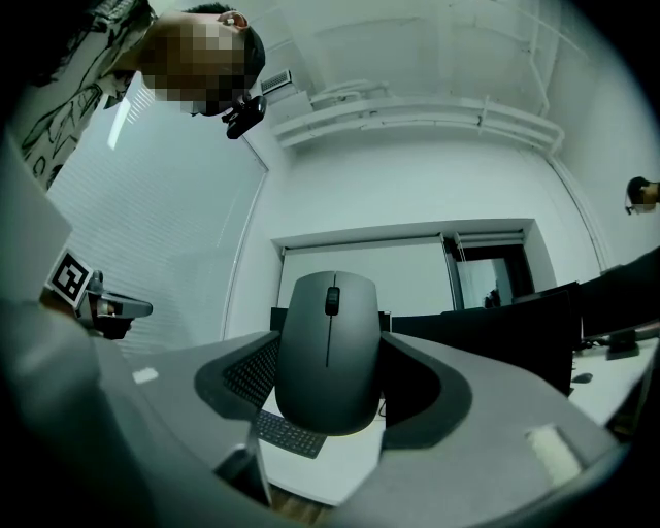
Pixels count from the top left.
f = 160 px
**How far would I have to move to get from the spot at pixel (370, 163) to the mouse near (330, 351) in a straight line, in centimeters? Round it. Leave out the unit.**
152

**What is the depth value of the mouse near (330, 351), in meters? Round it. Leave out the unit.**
0.09

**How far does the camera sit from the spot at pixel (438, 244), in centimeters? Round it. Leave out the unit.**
97

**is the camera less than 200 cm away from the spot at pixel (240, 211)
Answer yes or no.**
yes

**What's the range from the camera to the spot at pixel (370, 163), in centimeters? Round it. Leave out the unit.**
123

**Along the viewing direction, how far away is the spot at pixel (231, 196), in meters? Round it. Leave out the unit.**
0.88

